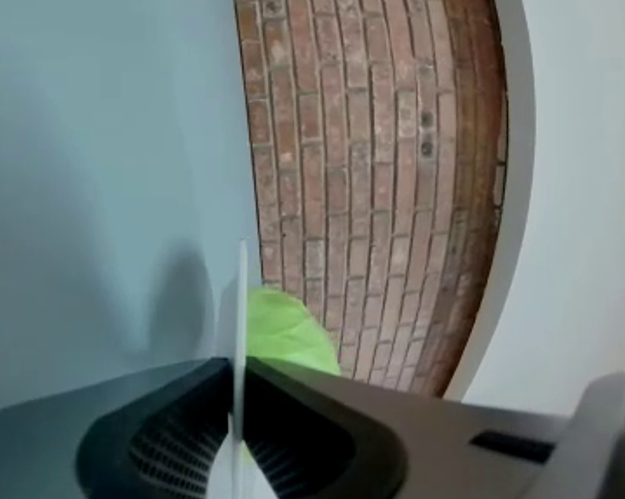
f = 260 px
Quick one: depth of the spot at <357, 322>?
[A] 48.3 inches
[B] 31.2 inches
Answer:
[B]
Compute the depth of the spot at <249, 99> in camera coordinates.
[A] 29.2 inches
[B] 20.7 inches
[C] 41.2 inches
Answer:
[B]
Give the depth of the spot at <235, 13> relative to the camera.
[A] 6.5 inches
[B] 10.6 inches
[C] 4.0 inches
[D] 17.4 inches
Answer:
[D]
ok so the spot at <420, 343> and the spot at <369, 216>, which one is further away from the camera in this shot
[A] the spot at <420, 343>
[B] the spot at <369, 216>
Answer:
[A]
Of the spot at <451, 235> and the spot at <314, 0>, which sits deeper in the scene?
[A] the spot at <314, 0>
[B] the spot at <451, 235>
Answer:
[B]
